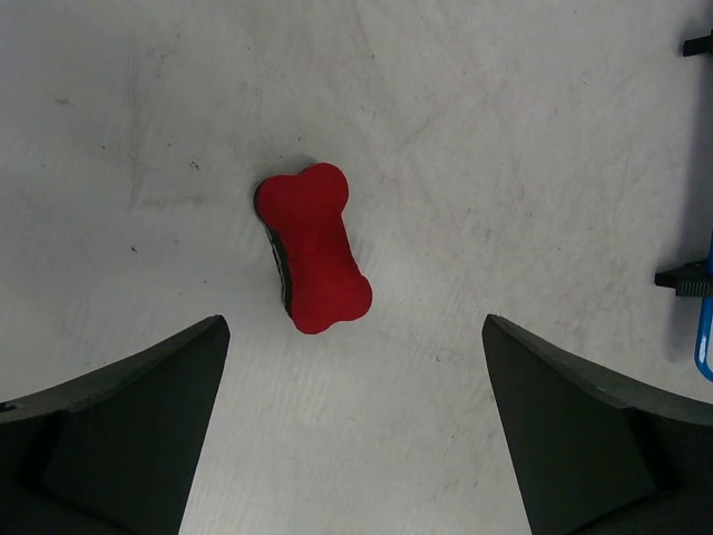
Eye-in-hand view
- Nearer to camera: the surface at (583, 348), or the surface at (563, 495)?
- The surface at (563, 495)
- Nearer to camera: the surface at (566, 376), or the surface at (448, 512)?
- The surface at (566, 376)
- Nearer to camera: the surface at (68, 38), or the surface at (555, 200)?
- The surface at (68, 38)
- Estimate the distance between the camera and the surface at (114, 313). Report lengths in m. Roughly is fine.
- 0.18 m
